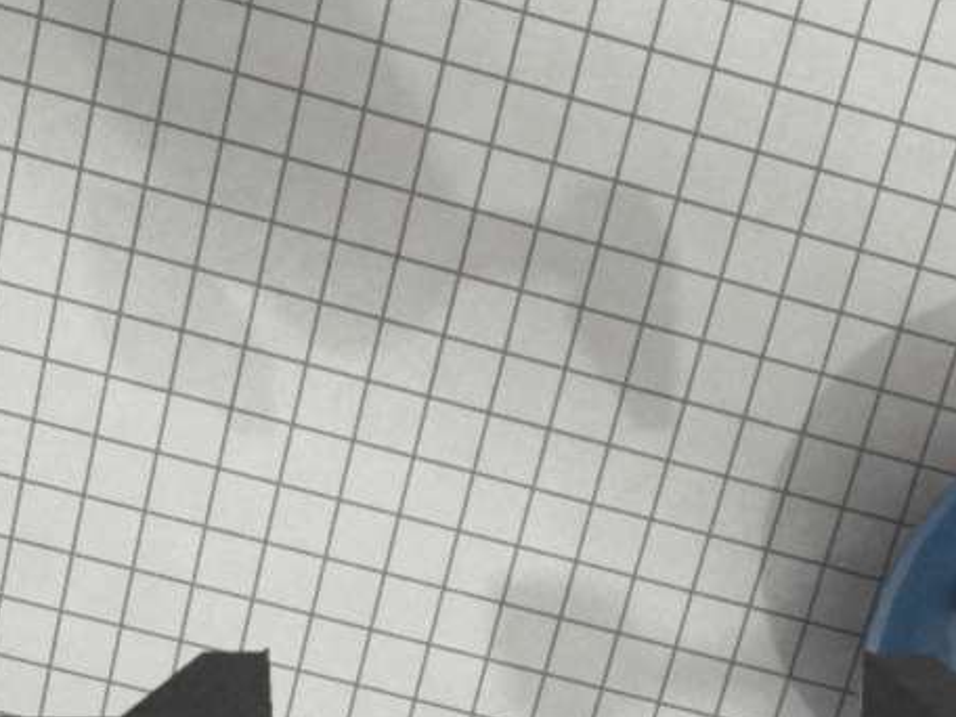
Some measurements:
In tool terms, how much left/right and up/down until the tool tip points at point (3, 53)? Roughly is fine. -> left 0.16 m; up 0.15 m
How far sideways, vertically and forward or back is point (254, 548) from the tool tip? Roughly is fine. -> left 0.10 m; up 0.00 m; forward 0.10 m
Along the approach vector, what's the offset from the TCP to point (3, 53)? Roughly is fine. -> 0.10 m
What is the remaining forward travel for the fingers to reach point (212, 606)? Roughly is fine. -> 0.10 m
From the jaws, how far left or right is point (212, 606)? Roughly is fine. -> left 0.11 m
